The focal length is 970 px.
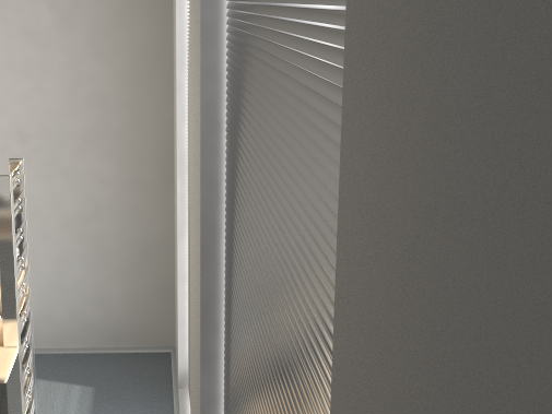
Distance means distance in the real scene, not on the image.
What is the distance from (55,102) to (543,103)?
602 cm

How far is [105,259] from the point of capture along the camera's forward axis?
6.37m

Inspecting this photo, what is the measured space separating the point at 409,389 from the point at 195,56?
254 cm

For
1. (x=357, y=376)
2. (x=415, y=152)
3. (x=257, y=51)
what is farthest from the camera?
(x=257, y=51)

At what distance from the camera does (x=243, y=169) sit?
213 cm

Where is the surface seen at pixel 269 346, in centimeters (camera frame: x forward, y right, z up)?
(167, -1, -24)

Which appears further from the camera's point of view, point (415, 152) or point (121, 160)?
point (121, 160)

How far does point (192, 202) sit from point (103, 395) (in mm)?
2893

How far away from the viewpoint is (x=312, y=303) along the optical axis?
47.6 inches

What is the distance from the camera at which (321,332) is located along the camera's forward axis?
3.76 ft

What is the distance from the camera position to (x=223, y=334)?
9.16 feet

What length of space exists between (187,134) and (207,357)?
2.81 metres

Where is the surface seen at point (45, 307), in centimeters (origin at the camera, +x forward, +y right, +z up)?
(639, -155, -67)

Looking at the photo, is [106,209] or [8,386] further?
[106,209]

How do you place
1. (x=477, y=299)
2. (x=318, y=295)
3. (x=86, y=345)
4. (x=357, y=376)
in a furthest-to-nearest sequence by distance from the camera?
(x=86, y=345) → (x=318, y=295) → (x=357, y=376) → (x=477, y=299)

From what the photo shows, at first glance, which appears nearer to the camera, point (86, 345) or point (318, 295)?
point (318, 295)

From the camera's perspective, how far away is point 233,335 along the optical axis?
2437 mm

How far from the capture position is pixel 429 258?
18.0 inches

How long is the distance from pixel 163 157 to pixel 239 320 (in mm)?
4132

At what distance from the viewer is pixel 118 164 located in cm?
625

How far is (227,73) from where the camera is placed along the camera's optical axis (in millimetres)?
2592

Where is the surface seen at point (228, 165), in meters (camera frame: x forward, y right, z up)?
(2.54, -0.12, 0.11)

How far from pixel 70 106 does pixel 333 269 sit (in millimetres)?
5305
